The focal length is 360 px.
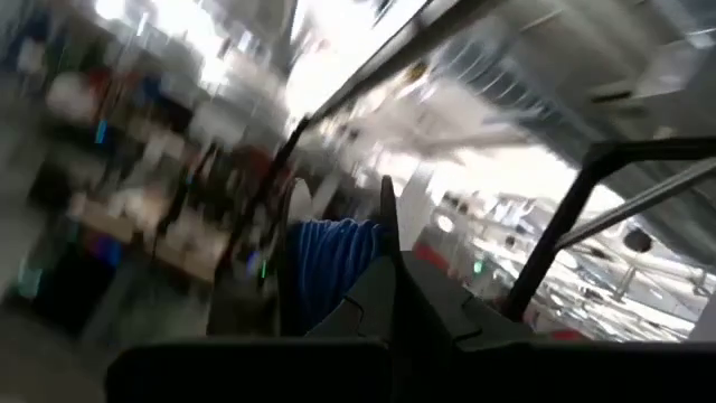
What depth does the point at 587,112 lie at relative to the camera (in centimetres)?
272.1

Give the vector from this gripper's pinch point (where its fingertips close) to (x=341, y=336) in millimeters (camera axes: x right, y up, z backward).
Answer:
(-13, -2, 51)

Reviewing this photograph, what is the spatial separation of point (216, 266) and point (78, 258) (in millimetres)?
728

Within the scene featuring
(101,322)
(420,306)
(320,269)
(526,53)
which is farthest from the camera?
(526,53)

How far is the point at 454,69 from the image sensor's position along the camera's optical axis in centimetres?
263.8

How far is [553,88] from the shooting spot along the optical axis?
8.560 feet

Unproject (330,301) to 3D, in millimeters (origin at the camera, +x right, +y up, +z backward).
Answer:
(-9, -31, -115)

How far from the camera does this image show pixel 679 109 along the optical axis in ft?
5.432

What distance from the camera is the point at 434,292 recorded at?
3.00 inches

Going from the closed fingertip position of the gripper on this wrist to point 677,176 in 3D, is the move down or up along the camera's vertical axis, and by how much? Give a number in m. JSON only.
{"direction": "up", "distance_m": 0.064}

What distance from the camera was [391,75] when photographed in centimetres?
247.6

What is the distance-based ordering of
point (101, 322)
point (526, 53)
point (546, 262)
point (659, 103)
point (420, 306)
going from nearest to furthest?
point (420, 306), point (546, 262), point (659, 103), point (101, 322), point (526, 53)

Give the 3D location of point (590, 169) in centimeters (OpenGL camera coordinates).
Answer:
(45.3, 6.9, -70.8)

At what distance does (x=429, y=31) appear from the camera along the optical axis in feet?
5.602

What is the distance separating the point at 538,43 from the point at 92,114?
4.311 metres

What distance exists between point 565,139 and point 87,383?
3.428 metres

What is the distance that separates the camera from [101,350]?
2.017 metres

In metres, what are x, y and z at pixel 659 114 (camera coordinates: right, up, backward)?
(1.476, 0.442, -1.766)

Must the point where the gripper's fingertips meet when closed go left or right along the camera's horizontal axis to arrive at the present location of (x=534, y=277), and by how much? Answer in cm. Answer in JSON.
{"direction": "right", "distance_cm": 33.3}

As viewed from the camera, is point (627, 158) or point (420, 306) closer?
point (420, 306)

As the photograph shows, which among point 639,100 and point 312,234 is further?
point 639,100

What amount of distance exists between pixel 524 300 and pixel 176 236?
6.414ft

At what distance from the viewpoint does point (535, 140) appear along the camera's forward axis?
291.7 centimetres

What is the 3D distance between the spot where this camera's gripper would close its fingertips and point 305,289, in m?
0.029

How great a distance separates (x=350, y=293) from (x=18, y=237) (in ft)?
11.061

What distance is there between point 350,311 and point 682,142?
73.5 cm

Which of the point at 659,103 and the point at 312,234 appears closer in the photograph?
the point at 312,234
